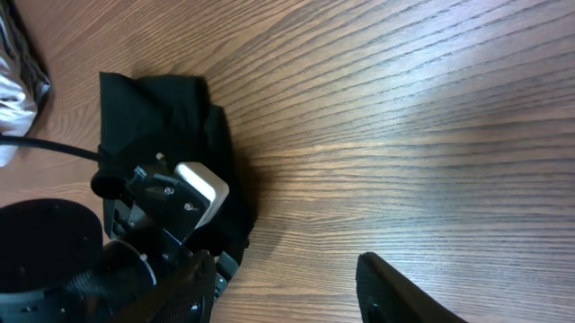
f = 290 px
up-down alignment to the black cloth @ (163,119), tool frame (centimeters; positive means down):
2.2
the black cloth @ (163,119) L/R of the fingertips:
left
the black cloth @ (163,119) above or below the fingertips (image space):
above
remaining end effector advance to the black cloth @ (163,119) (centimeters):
24.1
